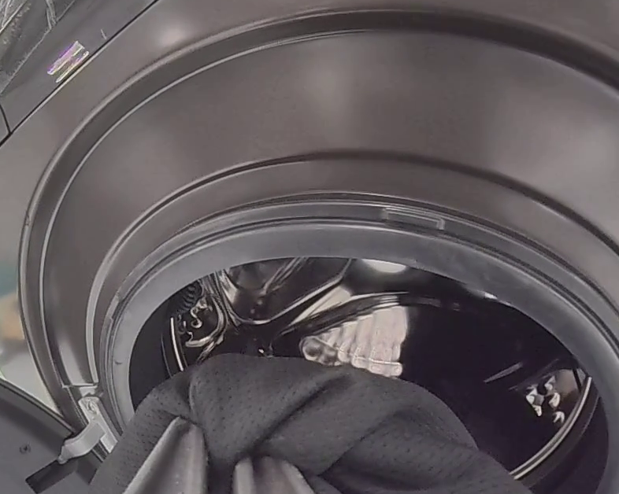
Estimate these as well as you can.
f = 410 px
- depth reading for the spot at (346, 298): 20.5 inches
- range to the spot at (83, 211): 7.7 inches
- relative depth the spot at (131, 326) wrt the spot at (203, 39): 3.2 inches
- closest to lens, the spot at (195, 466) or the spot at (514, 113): The spot at (195, 466)
